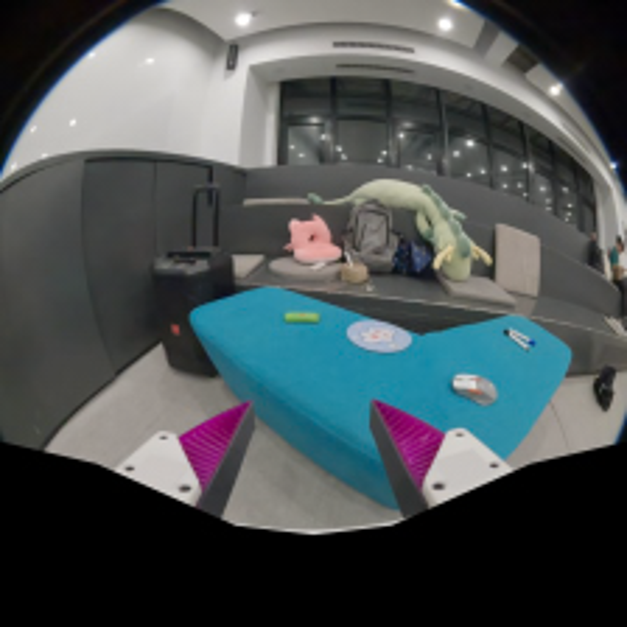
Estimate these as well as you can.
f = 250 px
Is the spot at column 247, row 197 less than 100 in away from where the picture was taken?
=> Yes
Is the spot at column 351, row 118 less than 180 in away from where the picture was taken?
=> Yes
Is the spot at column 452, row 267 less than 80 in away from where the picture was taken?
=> Yes
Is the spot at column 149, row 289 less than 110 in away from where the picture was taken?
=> Yes
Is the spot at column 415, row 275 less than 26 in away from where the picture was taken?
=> No
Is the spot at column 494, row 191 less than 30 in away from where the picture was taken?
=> No
